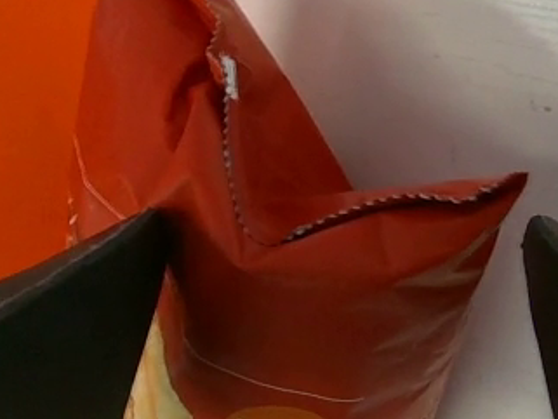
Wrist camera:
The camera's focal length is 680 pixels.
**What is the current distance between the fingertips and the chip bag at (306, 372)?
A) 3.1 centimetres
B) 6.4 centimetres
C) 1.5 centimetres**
A)

